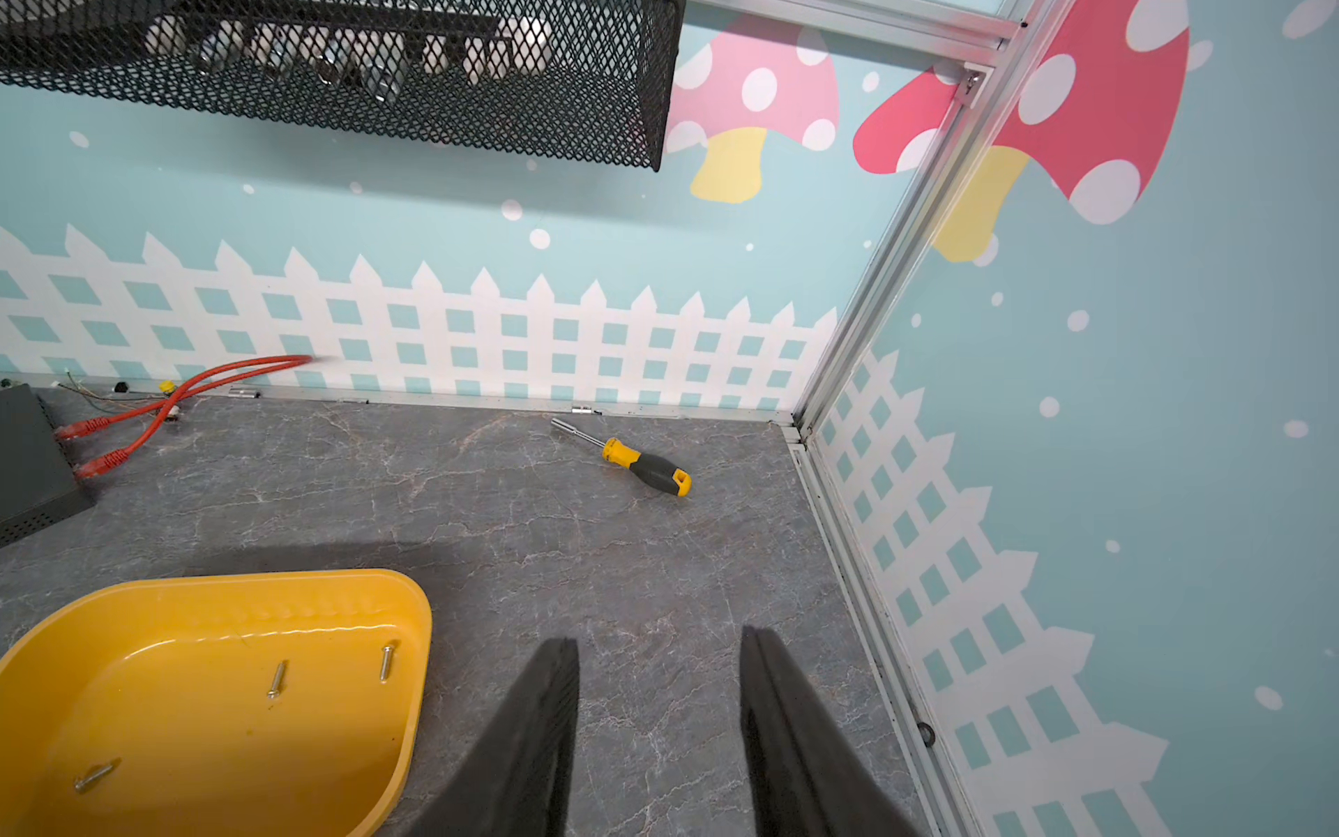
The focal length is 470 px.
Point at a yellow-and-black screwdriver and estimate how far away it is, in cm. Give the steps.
Position in the image: (657, 472)
Endpoints: (551, 419), (691, 489)
Span in pixels = sqrt((691 - 551)^2 + (489 - 419)^2) = 157 px
True span ≈ 19.4 cm
Distance = focal length * true span / span in pixels = 470 * 19.4 / 157 = 58.1 cm
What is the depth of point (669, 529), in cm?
52.4
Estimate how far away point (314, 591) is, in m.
0.368
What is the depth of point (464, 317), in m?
0.561
